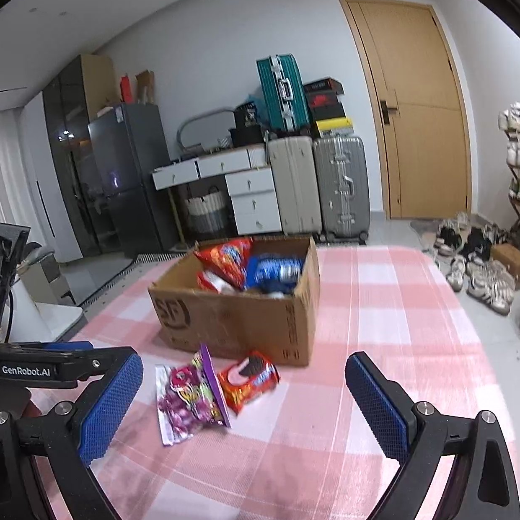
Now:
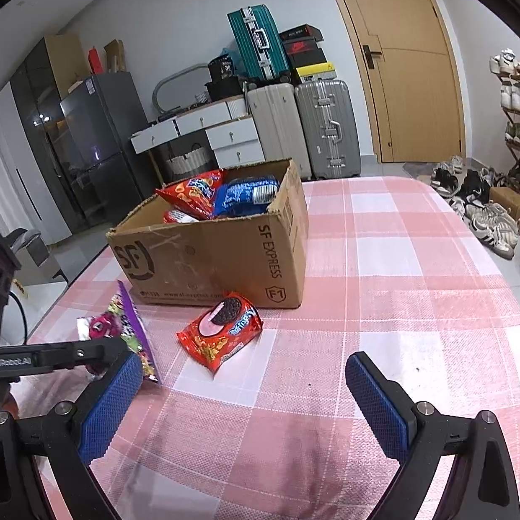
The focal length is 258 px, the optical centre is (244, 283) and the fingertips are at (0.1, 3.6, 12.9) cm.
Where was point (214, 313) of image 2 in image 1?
[241, 366]
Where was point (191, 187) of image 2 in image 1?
[224, 254]
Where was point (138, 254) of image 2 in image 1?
[177, 309]
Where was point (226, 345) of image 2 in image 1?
[250, 392]
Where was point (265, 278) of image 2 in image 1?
[283, 343]
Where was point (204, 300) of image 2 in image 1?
[230, 354]
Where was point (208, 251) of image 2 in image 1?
[240, 317]
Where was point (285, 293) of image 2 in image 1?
[298, 355]
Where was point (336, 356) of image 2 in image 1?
[334, 406]
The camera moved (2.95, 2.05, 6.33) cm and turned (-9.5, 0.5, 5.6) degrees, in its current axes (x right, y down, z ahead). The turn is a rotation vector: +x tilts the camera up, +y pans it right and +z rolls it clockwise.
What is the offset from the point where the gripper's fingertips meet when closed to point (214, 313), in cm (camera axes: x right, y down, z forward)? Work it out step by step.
Match in image 1: (241, 366)
Lens distortion: small
With the camera's turn undone = (241, 366) rotated by (9.5, -0.5, -5.6) degrees = (245, 321)
Shift in x = 245 - 214 = 31 px
Pixels from centre = 245 - 244 = 1 px
Depth = (focal length × move right - pixels from centre × move ahead) / shift = (258 × 2.95 - 1 × 6.33) / 31 = (761.1 - 6.33) / 31 = 754.77 / 31 = 24.3 cm
Right of the camera = (x - centre x) × depth / focal length = (214 - 244) × 24.3 / 258 = -2.8 cm
Down from the camera = (y - centre y) × depth / focal length = (313 - 283) × 24.3 / 258 = 2.8 cm
Offset = (right, down, depth) - fingertips = (-2.8, 2.8, 24.3) - (0.1, 3.6, 12.9) = (-2.9, -0.8, 11.4) cm
Between the fingers? no
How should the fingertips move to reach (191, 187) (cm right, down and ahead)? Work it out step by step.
Match in image 1: (224, 254)
Lens distortion: too large to triangulate
Depth ≈ 32.3 cm
Right of the camera ≈ -7.1 cm
Down from the camera ≈ -12.7 cm
Offset = (right, down, depth) - fingertips = (-7.1, -12.7, 32.3) - (0.1, 3.6, 12.9) = (-7.2, -16.3, 19.4) cm
Between the fingers? no
